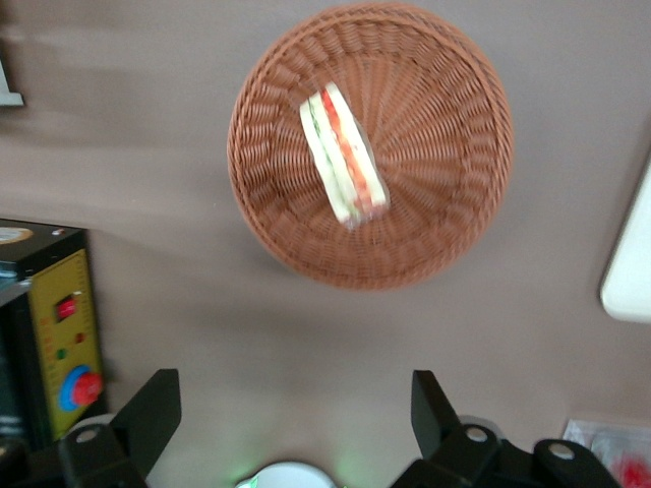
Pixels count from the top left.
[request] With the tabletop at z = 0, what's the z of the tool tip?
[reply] 33.9 cm
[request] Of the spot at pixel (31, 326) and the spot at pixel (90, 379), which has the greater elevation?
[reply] the spot at pixel (31, 326)
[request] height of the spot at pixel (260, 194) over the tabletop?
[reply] 2.9 cm
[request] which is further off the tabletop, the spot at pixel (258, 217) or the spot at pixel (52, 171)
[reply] the spot at pixel (258, 217)
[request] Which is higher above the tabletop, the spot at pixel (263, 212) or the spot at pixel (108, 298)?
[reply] the spot at pixel (263, 212)
